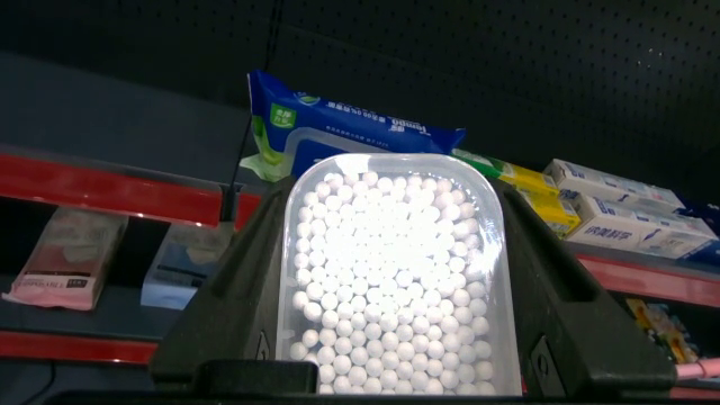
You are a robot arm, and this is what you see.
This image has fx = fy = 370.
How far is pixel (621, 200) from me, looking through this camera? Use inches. 19.6 inches
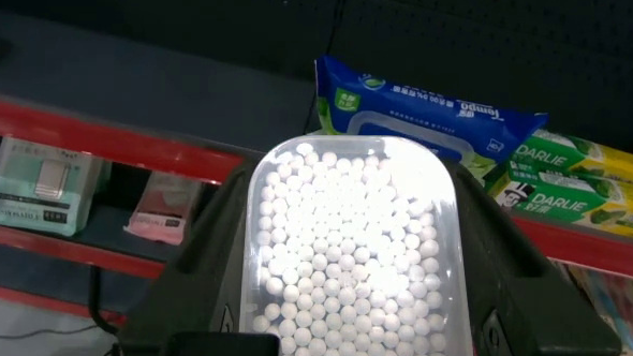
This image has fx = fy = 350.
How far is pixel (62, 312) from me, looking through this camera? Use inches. 42.3 inches
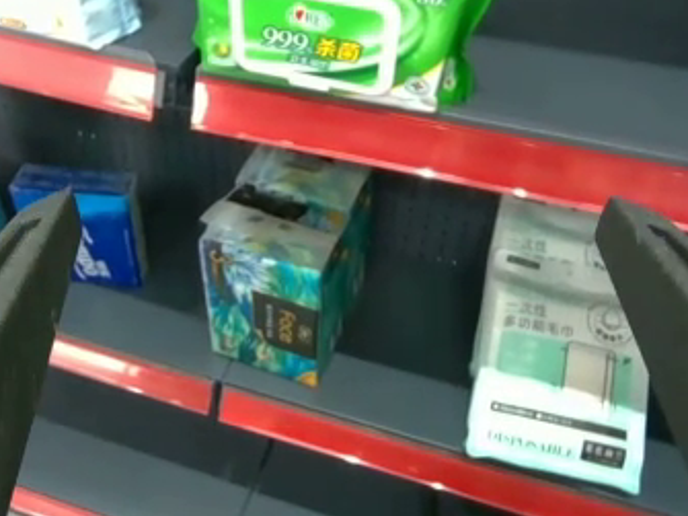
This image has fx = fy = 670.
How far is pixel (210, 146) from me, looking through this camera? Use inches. 34.4 inches
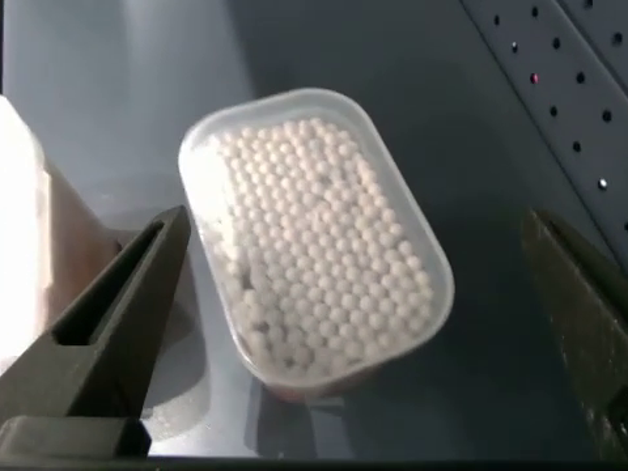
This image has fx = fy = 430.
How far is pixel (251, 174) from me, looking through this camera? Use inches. 5.5 inches
